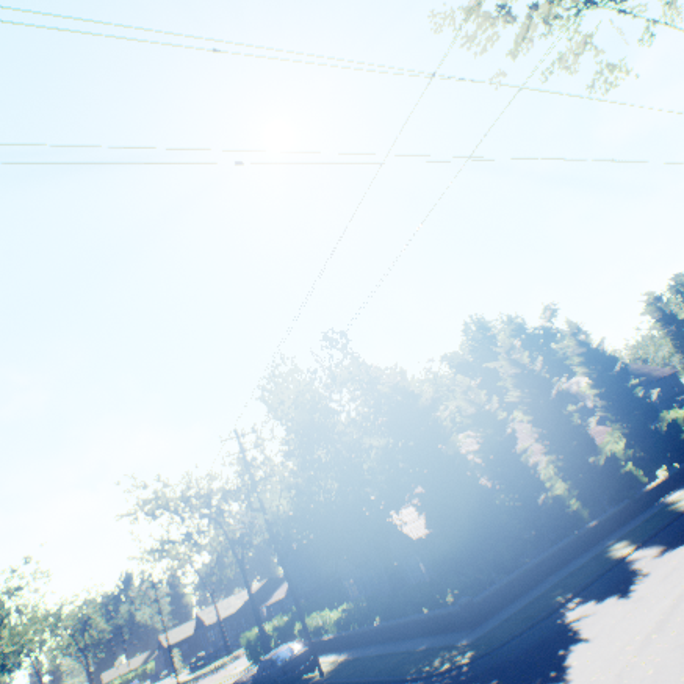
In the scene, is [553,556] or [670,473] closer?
[553,556]

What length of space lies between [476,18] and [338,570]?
142 feet

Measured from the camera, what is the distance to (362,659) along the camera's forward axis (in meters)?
22.3

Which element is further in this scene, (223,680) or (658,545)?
(223,680)

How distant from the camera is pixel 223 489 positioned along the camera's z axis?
4846cm

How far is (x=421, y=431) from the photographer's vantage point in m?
22.4

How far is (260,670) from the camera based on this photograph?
25.6 m

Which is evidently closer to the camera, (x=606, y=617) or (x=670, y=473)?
(x=606, y=617)

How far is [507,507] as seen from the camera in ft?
68.6

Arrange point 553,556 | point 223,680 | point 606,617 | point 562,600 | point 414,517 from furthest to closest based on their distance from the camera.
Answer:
point 223,680, point 414,517, point 553,556, point 562,600, point 606,617

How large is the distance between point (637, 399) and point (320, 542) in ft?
65.8

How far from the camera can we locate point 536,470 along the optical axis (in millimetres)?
23651

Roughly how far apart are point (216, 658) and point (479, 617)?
62.3m

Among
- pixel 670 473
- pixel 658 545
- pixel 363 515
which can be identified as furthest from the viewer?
pixel 670 473

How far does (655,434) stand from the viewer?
97.6 feet

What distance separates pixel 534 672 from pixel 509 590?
8.09 meters

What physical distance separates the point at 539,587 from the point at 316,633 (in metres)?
16.6

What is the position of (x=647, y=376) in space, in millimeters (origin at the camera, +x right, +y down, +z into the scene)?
(40206, 4339, 67234)

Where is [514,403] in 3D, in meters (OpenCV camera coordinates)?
(25.10, 8.71, 74.41)

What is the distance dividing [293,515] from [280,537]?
21.1 feet

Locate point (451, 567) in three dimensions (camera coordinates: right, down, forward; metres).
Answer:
(4.49, 9.22, 21.31)

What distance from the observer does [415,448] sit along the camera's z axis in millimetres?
22284

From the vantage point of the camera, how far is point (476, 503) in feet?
73.1
